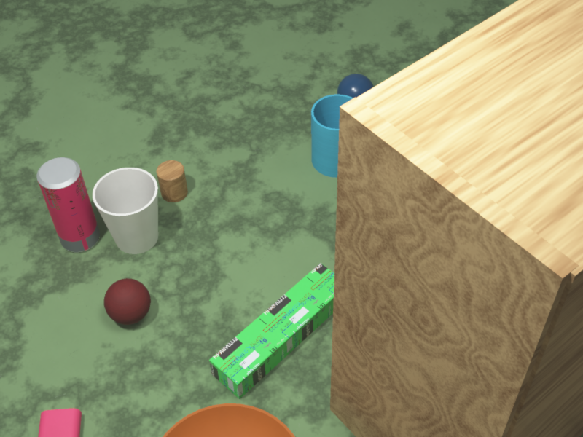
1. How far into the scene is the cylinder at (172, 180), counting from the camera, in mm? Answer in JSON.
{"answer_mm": 1147}
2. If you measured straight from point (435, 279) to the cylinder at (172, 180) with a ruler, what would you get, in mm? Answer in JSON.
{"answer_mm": 588}
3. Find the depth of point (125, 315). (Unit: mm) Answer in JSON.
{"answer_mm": 1018}
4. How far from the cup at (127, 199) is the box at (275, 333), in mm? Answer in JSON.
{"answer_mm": 287}
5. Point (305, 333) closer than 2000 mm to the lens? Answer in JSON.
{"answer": true}
